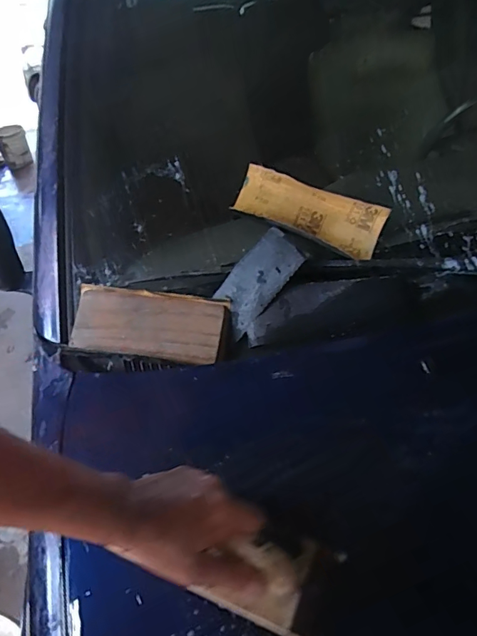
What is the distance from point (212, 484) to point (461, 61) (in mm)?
2001

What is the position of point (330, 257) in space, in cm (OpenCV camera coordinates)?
(14.3, -9.3, 72.4)

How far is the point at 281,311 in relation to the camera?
0.698 metres

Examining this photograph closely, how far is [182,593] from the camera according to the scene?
0.448 metres

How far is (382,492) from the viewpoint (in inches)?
19.77

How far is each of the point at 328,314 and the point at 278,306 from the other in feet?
0.249

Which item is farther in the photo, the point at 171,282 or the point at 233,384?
the point at 171,282

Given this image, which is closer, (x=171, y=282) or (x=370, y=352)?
(x=370, y=352)

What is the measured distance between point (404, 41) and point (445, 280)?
1.583 meters

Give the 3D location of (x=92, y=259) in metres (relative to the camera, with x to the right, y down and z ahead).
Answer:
(-0.235, -0.095, 0.756)

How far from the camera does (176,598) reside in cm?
44.8

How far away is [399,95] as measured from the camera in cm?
203.1

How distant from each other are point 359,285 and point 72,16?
734mm

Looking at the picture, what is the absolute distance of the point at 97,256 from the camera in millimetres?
755

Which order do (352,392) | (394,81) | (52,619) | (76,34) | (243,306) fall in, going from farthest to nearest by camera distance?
(394,81)
(76,34)
(243,306)
(352,392)
(52,619)

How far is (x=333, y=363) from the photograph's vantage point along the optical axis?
0.614 metres

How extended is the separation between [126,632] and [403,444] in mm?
343

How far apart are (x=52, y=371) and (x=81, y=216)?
25.8cm

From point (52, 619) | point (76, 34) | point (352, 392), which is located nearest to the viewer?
point (52, 619)

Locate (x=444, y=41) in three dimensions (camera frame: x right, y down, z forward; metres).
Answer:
(0.790, -1.061, 1.792)

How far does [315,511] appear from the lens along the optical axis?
49.3cm

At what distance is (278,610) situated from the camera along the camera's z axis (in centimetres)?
41.9

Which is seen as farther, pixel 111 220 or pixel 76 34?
pixel 76 34
